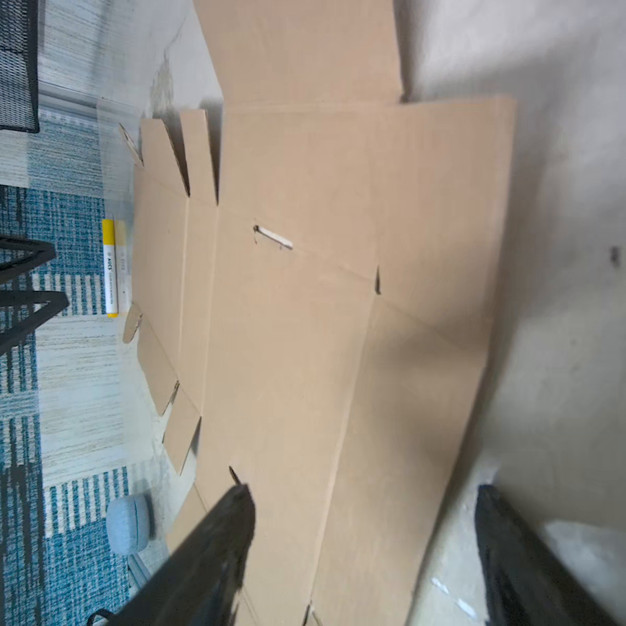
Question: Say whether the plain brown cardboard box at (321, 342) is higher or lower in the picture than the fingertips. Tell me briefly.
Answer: The plain brown cardboard box at (321, 342) is higher in the picture.

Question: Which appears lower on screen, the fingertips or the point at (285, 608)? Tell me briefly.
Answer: In the image, the point at (285, 608) appears lower than the fingertips.

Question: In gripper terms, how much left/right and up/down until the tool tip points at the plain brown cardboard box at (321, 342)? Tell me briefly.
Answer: Adjust 18mm to the left and 12mm up.

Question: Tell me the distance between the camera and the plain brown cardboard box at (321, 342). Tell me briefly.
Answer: Close to 145mm.

